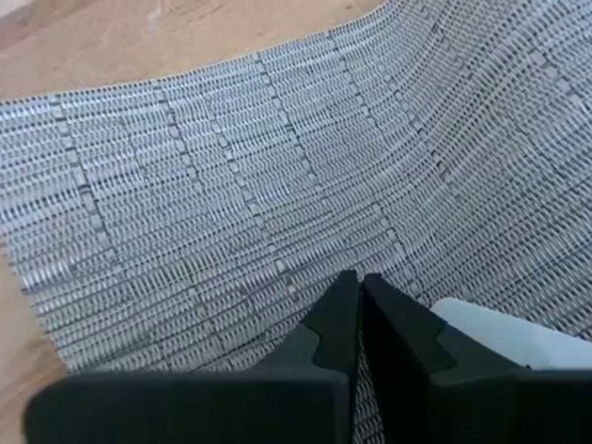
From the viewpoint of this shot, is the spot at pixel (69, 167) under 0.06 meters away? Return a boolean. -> False
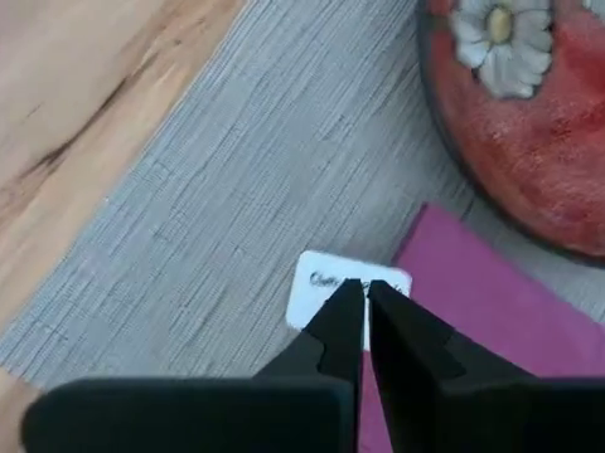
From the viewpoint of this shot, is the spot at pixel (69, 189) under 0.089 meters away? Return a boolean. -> False
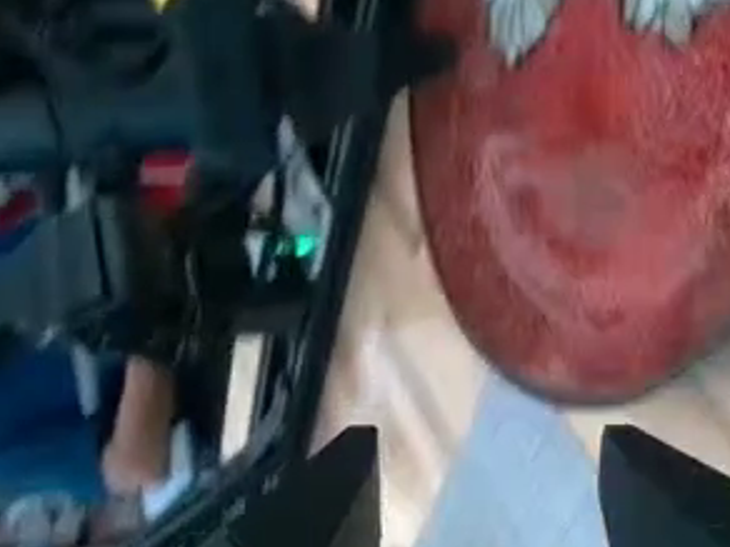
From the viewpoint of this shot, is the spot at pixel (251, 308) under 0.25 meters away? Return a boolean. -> False
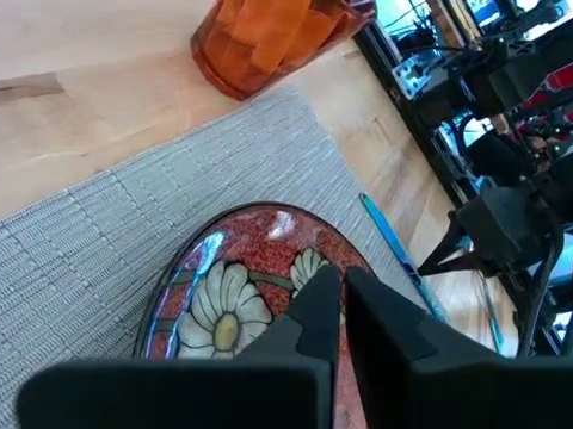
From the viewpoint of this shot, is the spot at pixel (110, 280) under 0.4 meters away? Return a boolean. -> True
